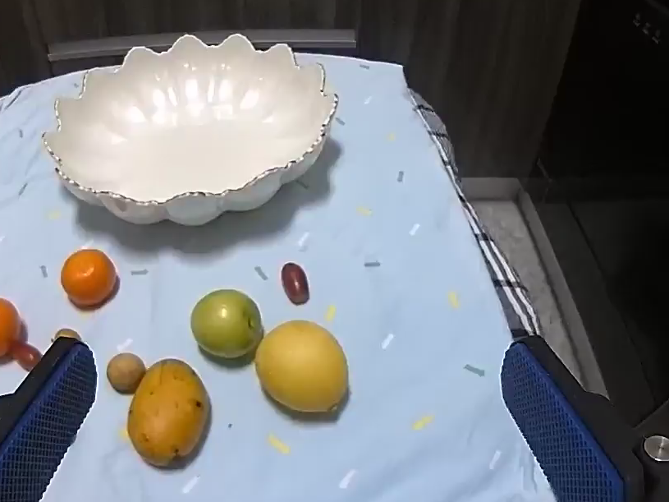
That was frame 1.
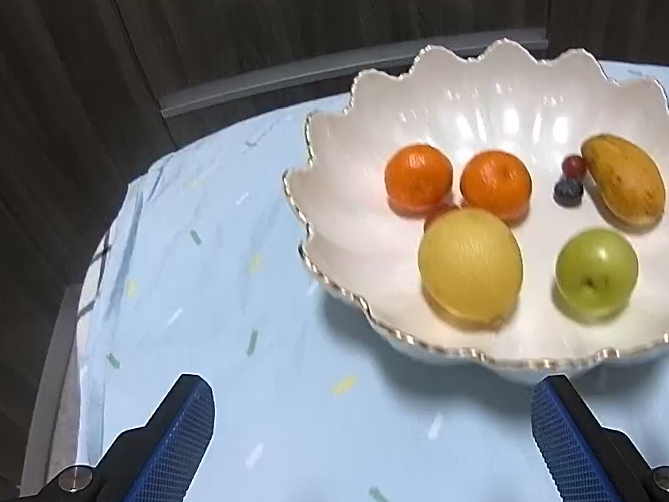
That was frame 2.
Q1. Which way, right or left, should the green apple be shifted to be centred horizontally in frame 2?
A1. left

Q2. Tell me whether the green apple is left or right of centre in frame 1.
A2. left

